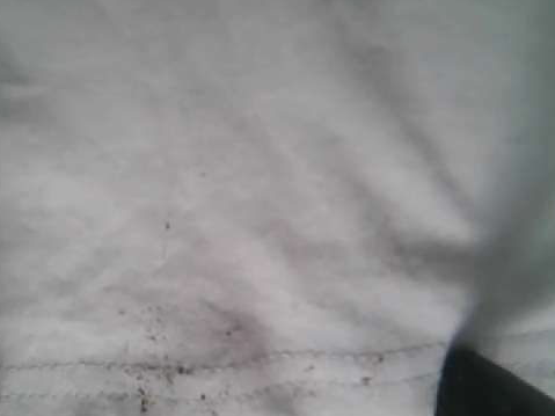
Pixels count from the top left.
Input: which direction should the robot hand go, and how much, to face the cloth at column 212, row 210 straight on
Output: Shift 0.1 cm right and 3.7 cm up.
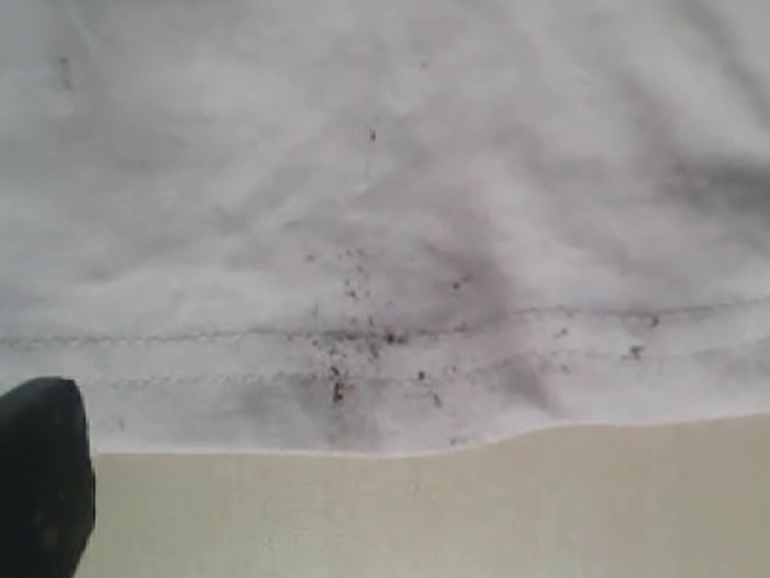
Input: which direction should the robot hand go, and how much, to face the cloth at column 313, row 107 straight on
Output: Shift 2.0 cm left and 3.5 cm up.
